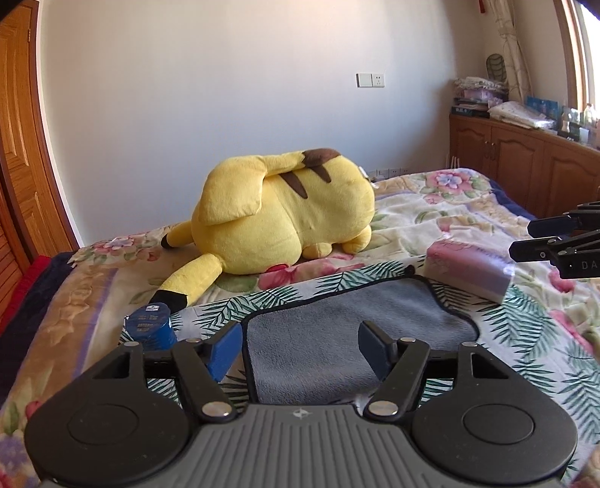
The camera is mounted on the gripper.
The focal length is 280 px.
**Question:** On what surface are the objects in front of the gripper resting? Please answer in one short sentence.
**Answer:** They are resting on a bed with floral bedding.

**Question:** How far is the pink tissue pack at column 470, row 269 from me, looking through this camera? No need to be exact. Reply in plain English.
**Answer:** The depth is 0.38 m.

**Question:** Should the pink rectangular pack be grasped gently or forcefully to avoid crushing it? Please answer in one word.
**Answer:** Gently

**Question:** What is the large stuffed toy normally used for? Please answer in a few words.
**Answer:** Cuddling, play or decoration

